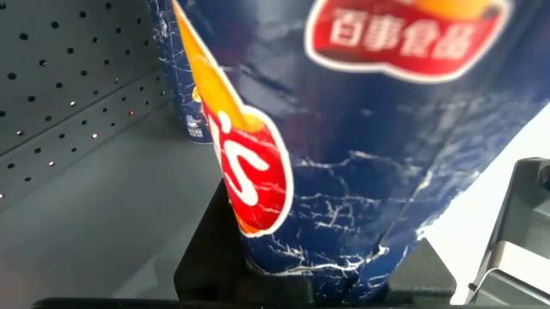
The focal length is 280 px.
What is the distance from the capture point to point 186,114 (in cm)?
31.4

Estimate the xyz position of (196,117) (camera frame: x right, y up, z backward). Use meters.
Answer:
(-0.088, 0.044, -0.314)

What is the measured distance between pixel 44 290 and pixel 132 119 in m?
0.198

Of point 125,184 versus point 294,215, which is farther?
point 125,184

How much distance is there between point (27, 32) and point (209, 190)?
0.687 ft

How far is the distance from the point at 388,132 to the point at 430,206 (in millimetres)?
21

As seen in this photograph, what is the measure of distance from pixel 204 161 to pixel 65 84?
157 millimetres

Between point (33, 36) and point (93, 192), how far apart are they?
0.508 feet

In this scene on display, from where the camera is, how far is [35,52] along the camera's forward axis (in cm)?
23.7

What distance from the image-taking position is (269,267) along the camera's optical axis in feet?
0.222

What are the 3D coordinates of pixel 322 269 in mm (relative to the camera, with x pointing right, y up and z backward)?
(10, -25, -63)

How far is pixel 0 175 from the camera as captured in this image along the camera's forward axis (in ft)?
0.859

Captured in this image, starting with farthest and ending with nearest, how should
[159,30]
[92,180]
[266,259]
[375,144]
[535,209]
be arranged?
[535,209], [92,180], [159,30], [266,259], [375,144]

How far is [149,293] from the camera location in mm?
249

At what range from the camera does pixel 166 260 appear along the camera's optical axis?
271 mm

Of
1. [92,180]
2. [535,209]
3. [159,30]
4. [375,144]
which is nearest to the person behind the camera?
[375,144]

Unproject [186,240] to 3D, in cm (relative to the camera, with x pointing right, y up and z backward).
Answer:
(-9.1, -8.5, -28.4)

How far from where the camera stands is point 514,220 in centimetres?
40.7

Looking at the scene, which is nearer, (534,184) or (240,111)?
(240,111)

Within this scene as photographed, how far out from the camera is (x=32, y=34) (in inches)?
9.02

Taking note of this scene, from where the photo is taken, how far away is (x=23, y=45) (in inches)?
8.96

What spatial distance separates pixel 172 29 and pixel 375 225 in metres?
0.235

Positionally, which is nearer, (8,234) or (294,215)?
(294,215)
